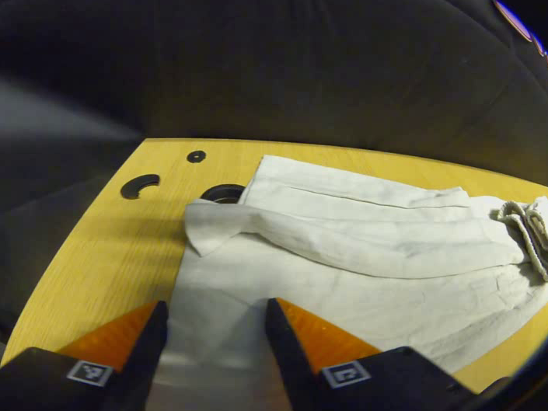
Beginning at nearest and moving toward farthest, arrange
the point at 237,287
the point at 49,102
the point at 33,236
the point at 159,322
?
the point at 159,322, the point at 237,287, the point at 49,102, the point at 33,236

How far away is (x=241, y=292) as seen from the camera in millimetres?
147

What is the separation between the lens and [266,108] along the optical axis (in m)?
0.259

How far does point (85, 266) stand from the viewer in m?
0.139

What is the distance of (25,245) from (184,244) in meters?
0.310

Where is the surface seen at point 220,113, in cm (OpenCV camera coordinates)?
(-5.8, -12.0, 26.3)

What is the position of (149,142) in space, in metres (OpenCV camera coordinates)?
(-0.163, -0.097, 0.291)

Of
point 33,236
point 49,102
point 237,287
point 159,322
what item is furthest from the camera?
point 33,236

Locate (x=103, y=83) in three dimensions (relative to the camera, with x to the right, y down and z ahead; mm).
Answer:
(-175, -153, 191)

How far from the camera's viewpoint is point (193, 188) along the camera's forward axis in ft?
0.743

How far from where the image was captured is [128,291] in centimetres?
13.5

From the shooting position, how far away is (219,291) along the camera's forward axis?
0.474 ft

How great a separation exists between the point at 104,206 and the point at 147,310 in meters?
0.135

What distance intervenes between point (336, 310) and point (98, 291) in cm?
15.9

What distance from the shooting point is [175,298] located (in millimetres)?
137

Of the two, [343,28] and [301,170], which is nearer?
[343,28]

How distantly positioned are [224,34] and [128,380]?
0.883 feet

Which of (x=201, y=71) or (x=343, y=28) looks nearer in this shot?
(x=343, y=28)

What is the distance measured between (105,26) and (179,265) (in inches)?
9.90

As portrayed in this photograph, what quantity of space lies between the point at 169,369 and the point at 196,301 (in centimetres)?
5.3

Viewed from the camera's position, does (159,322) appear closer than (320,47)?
Yes

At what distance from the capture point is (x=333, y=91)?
236 millimetres

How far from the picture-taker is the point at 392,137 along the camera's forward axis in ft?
0.986
